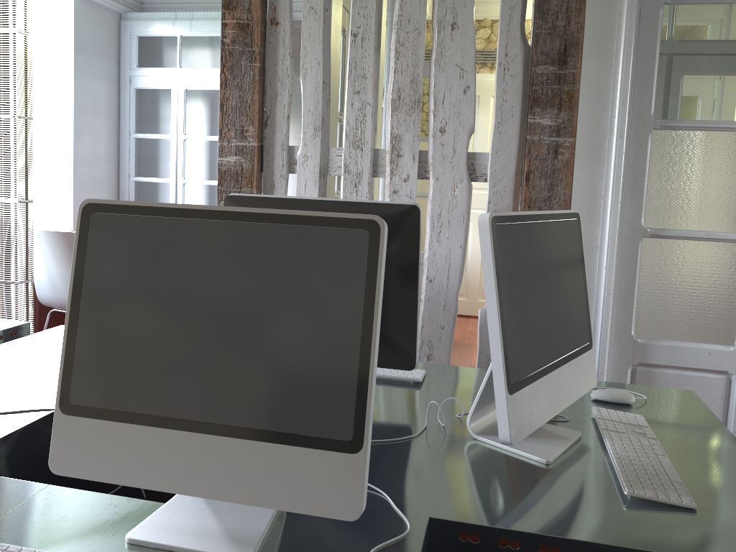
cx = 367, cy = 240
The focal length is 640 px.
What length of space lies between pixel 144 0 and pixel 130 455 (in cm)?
642

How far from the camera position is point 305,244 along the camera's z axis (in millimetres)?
907

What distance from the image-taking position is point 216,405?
91 cm

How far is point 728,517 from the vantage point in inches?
41.8

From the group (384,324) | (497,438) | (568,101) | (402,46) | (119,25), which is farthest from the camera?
(119,25)

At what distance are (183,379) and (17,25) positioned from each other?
2730 millimetres

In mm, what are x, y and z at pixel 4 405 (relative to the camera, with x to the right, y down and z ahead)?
(-805, 365, 1411)

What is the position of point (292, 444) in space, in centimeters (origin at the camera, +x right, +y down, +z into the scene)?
(-10, 28, 88)

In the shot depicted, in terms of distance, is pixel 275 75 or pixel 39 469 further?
pixel 275 75

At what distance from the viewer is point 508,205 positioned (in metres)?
2.54

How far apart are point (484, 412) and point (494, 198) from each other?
1.29 meters

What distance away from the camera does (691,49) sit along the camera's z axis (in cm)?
236

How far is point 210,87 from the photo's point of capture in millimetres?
6126

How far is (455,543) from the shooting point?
1015 millimetres

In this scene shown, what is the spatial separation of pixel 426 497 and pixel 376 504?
91 millimetres

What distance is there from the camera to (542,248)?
4.29 feet

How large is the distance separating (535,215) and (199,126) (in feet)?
19.0

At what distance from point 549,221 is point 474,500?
589 mm

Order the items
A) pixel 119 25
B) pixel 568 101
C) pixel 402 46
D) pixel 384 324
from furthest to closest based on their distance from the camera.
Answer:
pixel 119 25, pixel 402 46, pixel 568 101, pixel 384 324

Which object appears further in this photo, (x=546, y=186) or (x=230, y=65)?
(x=230, y=65)

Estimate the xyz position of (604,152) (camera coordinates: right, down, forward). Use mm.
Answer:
(891, -331, 2401)

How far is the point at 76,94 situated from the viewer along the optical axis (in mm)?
5723
